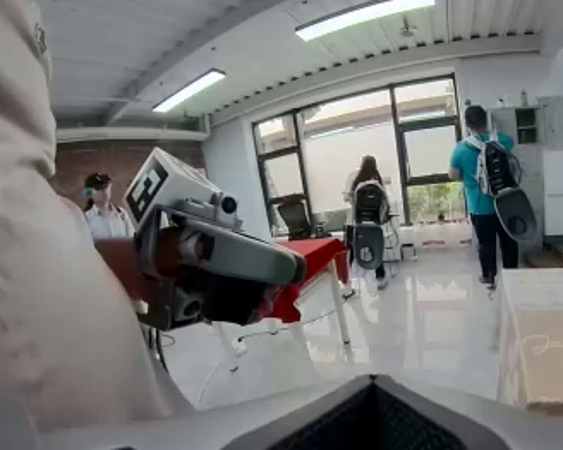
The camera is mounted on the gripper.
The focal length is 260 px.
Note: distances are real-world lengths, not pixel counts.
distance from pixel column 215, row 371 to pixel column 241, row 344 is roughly 0.34 metres
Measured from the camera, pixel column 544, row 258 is 1.79 metres away.
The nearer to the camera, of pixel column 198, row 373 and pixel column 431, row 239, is pixel column 198, row 373.
